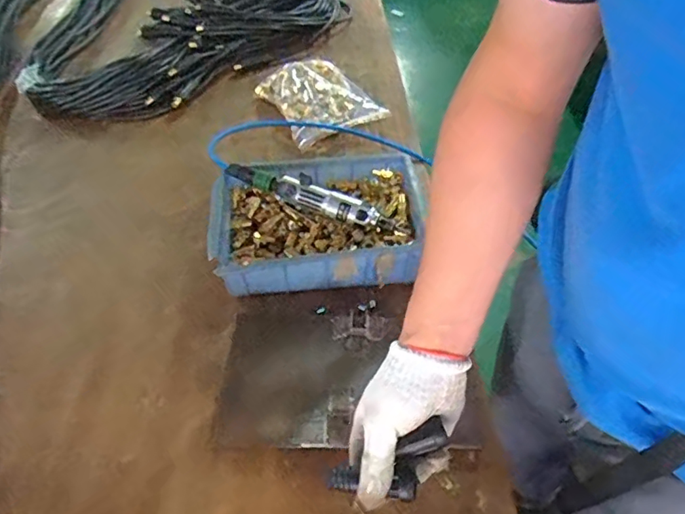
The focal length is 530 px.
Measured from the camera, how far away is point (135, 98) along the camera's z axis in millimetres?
1054

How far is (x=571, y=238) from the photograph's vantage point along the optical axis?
16.92 inches

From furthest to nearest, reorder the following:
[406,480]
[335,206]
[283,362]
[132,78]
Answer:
[132,78], [335,206], [283,362], [406,480]

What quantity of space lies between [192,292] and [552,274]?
48.3 cm

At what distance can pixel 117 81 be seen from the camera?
3.433ft

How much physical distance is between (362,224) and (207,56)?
2.117 ft

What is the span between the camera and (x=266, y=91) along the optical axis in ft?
3.449

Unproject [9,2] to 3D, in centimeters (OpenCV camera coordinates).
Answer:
(-78.7, -60.0, 124.9)

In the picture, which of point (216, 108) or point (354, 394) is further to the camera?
point (216, 108)

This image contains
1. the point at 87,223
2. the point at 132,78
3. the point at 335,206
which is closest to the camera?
the point at 335,206

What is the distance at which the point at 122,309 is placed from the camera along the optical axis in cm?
72.0

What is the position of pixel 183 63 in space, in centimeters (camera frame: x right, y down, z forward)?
(-33.3, -40.7, 111.0)

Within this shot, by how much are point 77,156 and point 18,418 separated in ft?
1.806

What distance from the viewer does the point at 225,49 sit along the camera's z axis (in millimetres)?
1161

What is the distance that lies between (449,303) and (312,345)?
273 mm

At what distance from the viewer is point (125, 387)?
640 millimetres

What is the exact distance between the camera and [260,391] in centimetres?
63.9

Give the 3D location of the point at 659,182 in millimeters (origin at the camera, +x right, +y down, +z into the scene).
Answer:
(173, -41, 289)

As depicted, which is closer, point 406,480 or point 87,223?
point 406,480

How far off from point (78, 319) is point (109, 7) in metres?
0.991

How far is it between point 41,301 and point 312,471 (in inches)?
17.91

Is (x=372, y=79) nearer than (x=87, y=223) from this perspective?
No

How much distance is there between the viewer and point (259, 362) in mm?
662
